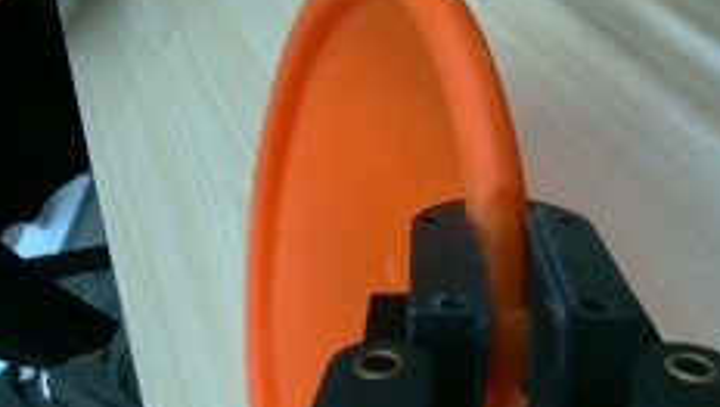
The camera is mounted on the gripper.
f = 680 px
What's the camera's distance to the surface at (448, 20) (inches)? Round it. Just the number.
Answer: 5
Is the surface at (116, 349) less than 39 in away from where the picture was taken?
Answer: yes
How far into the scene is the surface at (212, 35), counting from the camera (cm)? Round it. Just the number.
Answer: 34
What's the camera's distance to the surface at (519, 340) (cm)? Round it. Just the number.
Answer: 9
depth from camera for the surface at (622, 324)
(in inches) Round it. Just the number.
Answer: 3
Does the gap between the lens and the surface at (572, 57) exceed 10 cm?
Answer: yes
